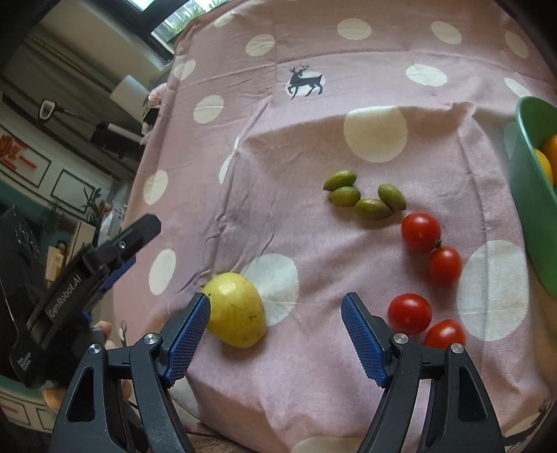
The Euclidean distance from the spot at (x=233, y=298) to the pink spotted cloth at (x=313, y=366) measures 8 cm.
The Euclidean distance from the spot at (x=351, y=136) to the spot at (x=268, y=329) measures 20 cm.
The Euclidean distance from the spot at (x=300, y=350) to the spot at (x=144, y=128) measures 81 cm.
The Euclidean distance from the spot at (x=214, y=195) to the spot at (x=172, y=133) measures 22 cm.
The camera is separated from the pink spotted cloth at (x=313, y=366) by 14 cm.
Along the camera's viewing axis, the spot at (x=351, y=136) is 19 cm out.
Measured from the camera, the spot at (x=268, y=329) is 18 cm away.
